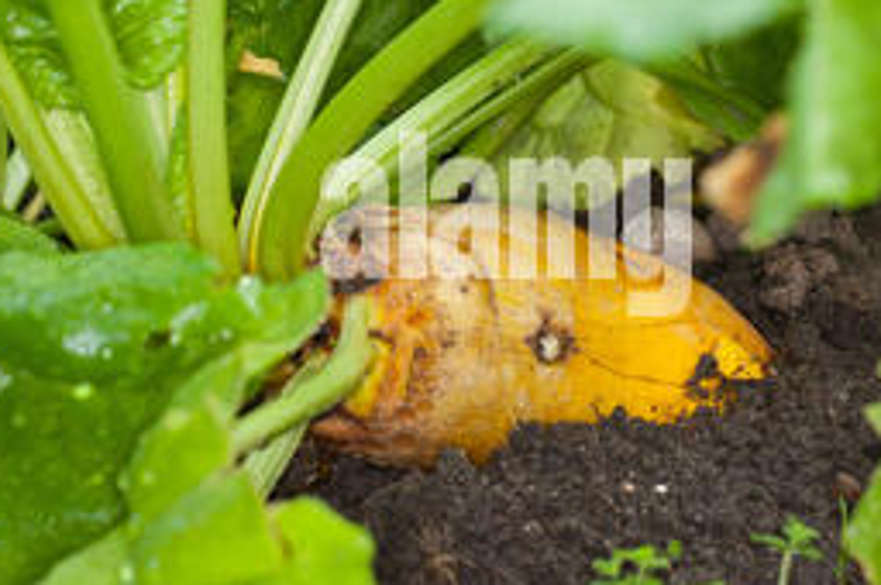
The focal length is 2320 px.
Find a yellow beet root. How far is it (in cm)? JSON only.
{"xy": [521, 332], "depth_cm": 81.8}
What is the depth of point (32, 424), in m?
0.672
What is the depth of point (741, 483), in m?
0.748
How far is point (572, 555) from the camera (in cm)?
72.1
